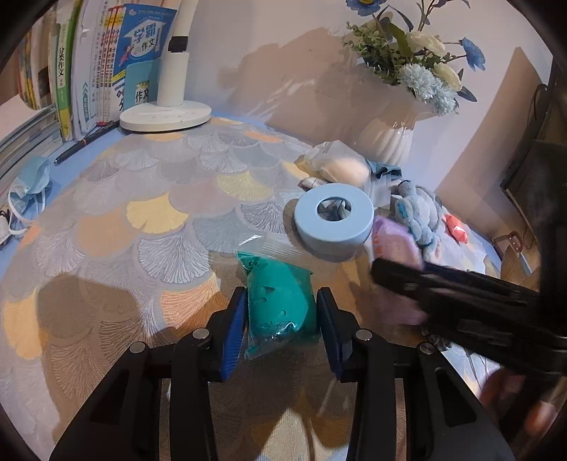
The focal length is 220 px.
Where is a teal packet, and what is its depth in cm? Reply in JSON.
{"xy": [280, 305], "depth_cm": 10.0}
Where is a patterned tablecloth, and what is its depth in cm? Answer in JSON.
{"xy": [149, 226], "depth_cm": 14.2}
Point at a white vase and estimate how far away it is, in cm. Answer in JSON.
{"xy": [388, 136], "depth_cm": 27.8}
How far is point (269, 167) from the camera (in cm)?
24.5
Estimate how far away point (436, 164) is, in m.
0.387
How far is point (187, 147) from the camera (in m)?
0.226
